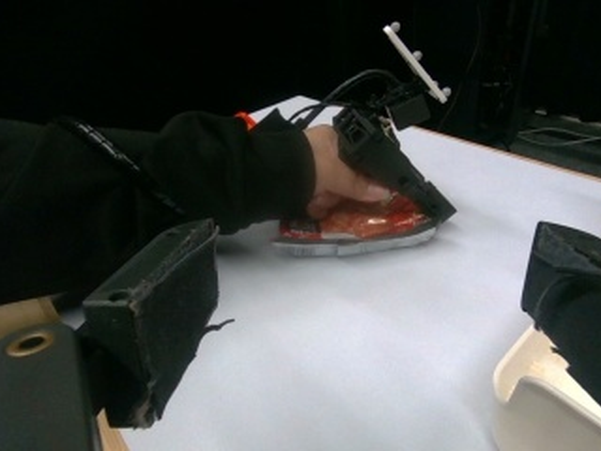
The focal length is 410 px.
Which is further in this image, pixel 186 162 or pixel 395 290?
pixel 395 290

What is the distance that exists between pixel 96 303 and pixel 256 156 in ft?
0.844

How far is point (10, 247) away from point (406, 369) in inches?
10.76

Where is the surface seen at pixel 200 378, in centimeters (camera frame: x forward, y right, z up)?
(29.2, -7.0, -10.8)

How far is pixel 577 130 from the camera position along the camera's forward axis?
189.0 cm

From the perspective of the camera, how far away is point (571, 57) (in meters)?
1.848

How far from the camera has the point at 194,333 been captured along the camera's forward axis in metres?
0.086

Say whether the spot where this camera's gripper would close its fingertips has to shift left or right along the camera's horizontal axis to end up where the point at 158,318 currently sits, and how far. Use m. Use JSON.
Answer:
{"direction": "left", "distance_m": 0.041}

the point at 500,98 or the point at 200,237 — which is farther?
the point at 500,98

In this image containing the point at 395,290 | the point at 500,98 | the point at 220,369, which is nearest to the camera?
the point at 220,369

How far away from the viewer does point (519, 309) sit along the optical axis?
0.304 metres

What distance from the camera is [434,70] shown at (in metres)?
1.524

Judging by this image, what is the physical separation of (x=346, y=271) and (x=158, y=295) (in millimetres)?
301

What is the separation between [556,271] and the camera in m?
0.081

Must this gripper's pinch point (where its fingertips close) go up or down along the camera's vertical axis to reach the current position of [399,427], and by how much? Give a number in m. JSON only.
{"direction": "down", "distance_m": 0.117}

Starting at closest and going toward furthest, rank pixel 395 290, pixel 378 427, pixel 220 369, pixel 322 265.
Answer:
pixel 378 427
pixel 220 369
pixel 395 290
pixel 322 265

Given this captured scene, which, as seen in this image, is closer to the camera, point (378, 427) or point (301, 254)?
point (378, 427)

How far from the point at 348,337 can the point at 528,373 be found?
123mm

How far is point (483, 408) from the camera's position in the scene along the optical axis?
0.807 feet

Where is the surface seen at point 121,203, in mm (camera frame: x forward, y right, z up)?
(298, -126, 15)

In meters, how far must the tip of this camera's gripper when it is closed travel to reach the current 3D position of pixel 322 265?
0.265

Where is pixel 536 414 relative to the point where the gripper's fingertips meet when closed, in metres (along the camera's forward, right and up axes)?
(0.062, 0.088, -0.078)

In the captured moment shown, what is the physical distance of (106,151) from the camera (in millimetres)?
278

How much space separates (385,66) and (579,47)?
102.7 cm

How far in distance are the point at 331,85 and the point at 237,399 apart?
1586 millimetres

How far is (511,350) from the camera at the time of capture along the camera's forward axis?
8.53 inches

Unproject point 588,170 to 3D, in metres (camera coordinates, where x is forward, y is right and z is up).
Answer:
(1.610, 1.203, 0.231)
